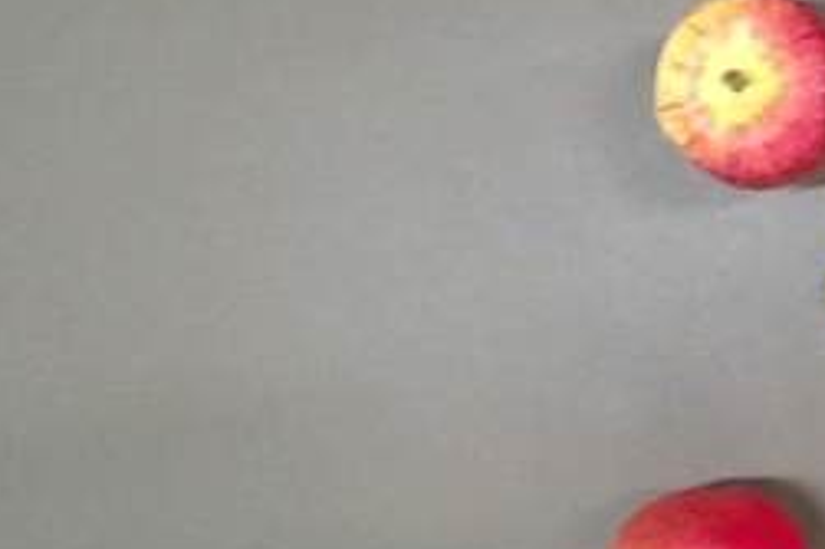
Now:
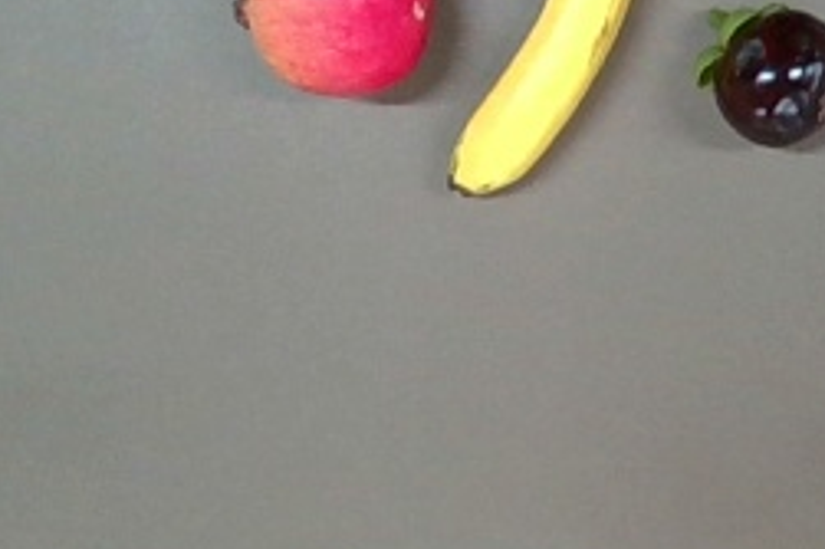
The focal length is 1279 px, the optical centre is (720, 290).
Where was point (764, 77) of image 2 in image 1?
out of view
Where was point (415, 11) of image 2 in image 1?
out of view
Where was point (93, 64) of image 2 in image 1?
out of view
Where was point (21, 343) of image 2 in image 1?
out of view
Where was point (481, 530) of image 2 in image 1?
out of view
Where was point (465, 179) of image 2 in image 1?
out of view
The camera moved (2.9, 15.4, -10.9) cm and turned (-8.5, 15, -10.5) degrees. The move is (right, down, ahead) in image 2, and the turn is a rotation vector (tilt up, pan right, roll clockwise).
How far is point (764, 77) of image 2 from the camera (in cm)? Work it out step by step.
In image 1: out of view, so can't triangulate
Depth ≈ 55.5 cm
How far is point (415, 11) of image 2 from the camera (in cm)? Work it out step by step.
In image 1: out of view, so can't triangulate
Depth ≈ 56.0 cm
